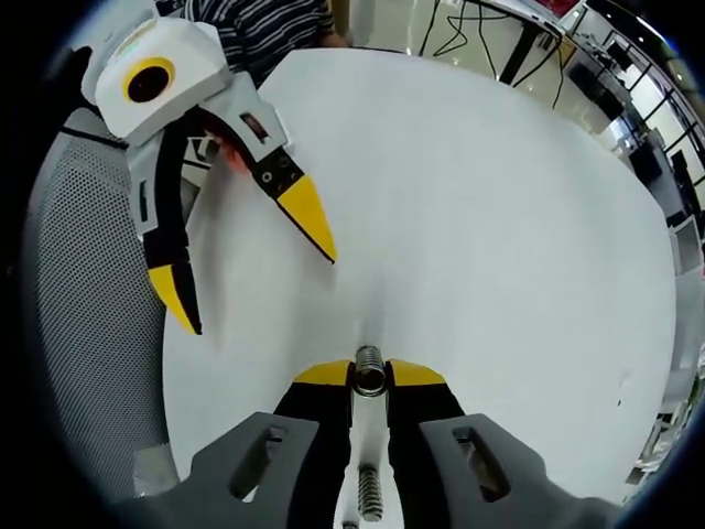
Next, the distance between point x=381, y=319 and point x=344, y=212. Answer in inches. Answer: 3.3 inches.
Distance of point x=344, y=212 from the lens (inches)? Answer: 6.9 inches.
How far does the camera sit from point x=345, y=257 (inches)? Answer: 6.6 inches.
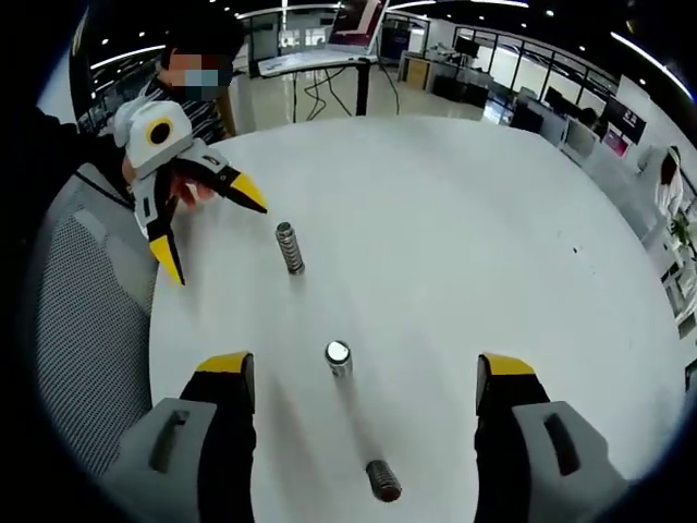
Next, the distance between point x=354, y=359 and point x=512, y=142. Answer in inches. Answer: 28.7 inches.
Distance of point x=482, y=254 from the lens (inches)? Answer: 9.6 inches.
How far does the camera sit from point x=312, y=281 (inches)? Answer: 8.4 inches.
